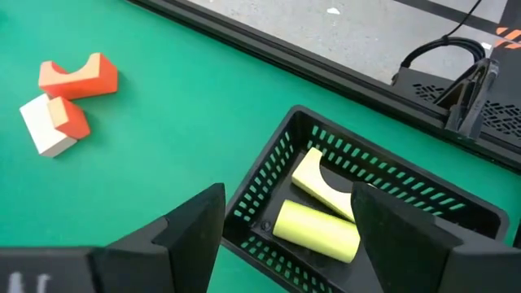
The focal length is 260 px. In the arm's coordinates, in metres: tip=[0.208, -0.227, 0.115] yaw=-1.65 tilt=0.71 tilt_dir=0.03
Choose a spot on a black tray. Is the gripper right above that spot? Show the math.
Black tray: at (269, 191)
Where the gripper would land: (287, 215)
Offset right in the picture ~ -0.015 m
Offset up in the picture ~ 0.022 m
Picture right, in the arm's axes = (cos(yaw), sin(yaw)) = (cos(-1.65), sin(-1.65)) = (-0.079, -0.997)
Picture up, in the arm's axes = (-sin(yaw), cos(yaw)) = (0.997, -0.079)
Move = offset right * picture right + offset up * picture up = -0.015 * (-0.079, -0.997) + 0.022 * (0.997, -0.079) = (0.023, 0.013) m
New position = tip + move = (0.208, -0.227) + (0.023, 0.013) = (0.231, -0.214) m
Distance to move = sqrt(0.023**2 + 0.013**2) = 0.026 m
Lined up (within 0.02 m)? 0.026 >= 0.02, so no
